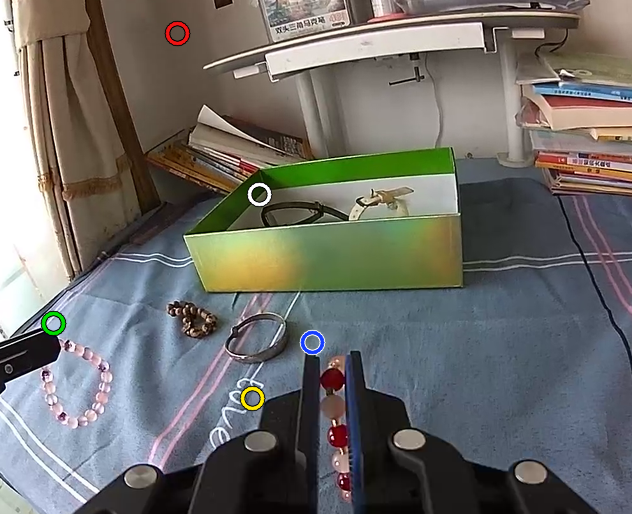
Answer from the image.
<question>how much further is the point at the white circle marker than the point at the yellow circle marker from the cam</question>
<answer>277 mm</answer>
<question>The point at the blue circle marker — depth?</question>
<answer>325 mm</answer>
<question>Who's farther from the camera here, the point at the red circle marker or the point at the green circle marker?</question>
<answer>The point at the red circle marker</answer>
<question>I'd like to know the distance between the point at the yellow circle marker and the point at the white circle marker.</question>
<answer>342 mm</answer>
